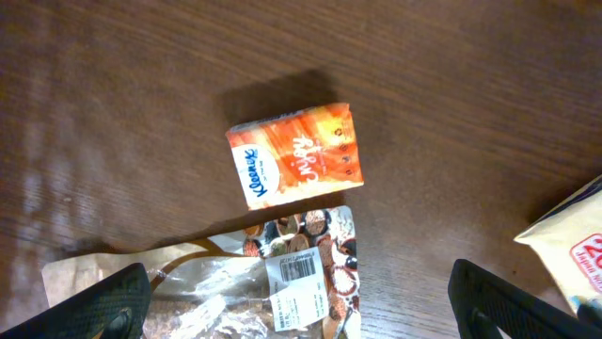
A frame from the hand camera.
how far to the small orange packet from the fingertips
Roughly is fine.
roughly 99 millimetres

